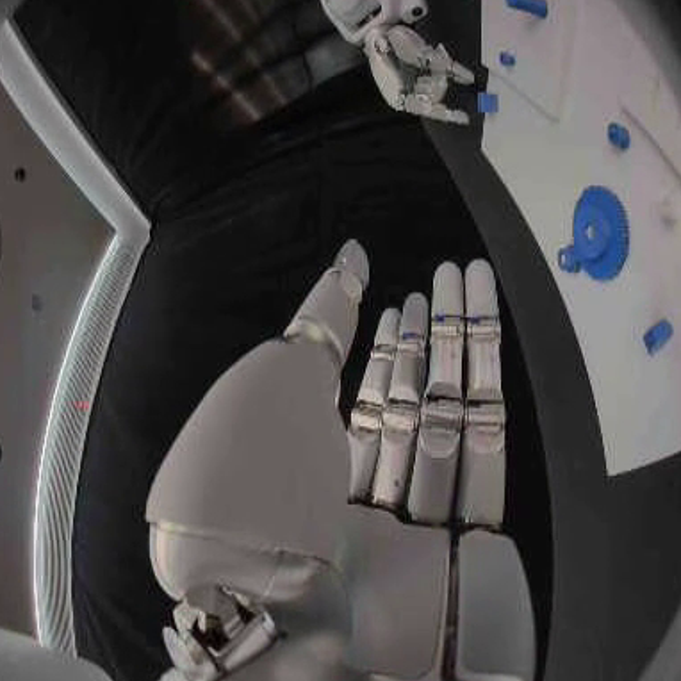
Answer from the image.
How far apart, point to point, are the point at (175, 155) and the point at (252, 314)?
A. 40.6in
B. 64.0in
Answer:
A
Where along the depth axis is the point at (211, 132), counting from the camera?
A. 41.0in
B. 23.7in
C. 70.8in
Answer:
A
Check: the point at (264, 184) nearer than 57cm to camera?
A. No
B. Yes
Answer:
A
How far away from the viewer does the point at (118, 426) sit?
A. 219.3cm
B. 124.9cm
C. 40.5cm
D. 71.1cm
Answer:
D
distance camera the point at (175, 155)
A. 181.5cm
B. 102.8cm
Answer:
B
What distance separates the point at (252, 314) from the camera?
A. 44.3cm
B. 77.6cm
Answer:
B
